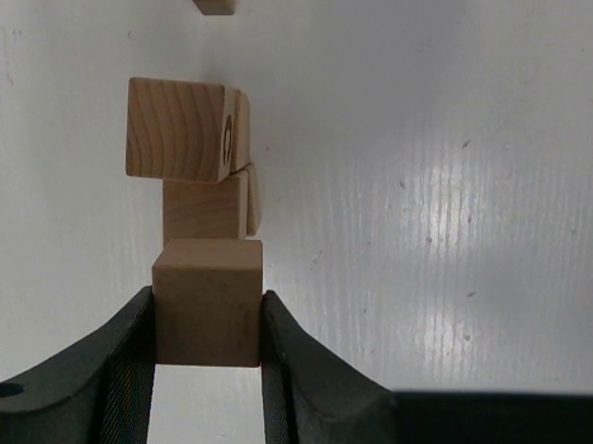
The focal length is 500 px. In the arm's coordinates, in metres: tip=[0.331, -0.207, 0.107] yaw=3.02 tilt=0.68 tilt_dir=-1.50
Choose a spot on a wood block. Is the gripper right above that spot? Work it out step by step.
Wood block: at (207, 279)
Where the gripper would land: (209, 300)
Gap right in the image ≈ 0.004 m
Gap up in the image ≈ 0.012 m
Image right, in the arm's axes = (cos(yaw), sin(yaw)) = (cos(3.02), sin(3.02)) = (-0.993, 0.121)
Image up, in the arm's axes = (-sin(yaw), cos(yaw)) = (-0.121, -0.993)
Move = gap right × image right + gap up × image up = 0.004 × (-0.993, 0.121) + 0.012 × (-0.121, -0.993) = (-0.005, -0.011) m
New position = tip + move = (0.331, -0.207) + (-0.005, -0.011) = (0.326, -0.218) m
Length of the move = √((-0.005)² + (-0.011)²) = 0.012 m
Lined up (within 0.02 m)? 0.012 < 0.02, so yes
